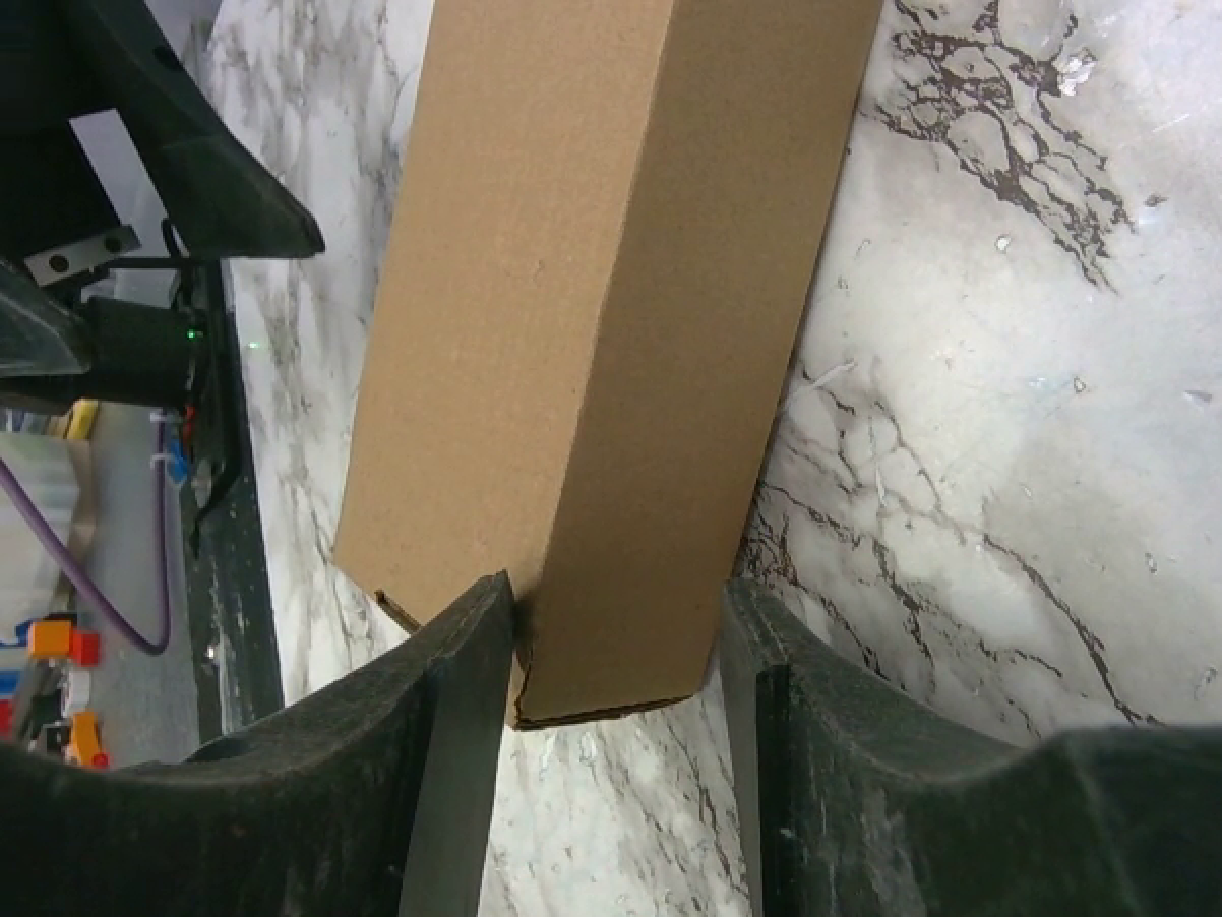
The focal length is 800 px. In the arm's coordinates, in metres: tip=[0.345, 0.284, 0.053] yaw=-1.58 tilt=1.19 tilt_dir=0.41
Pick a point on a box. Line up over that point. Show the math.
Box: at (625, 163)
Spot straight below the gripper: (674, 590)
Error right in the image ≈ 0.018 m (measured parallel to the ground, though from here the point appears left of the landing spot)
Error up in the image ≈ 0.070 m
Image right, in the arm's axes = (cos(yaw), sin(yaw)) = (cos(-1.58), sin(-1.58)) = (-0.009, -1.000)
Image up, in the arm's axes = (-sin(yaw), cos(yaw)) = (1.000, -0.009)
Move = error right × image right + error up × image up = 0.018 × (-0.009, -1.000) + 0.070 × (1.000, -0.009) = (0.070, -0.019) m
Goal = tip + move = (0.345, 0.284) + (0.070, -0.019) = (0.415, 0.265) m
Length of the move = √(0.070² + (-0.019)²) = 0.073 m
Lined up before moving (within 0.02 m)? 0.073 ≥ 0.02, so no
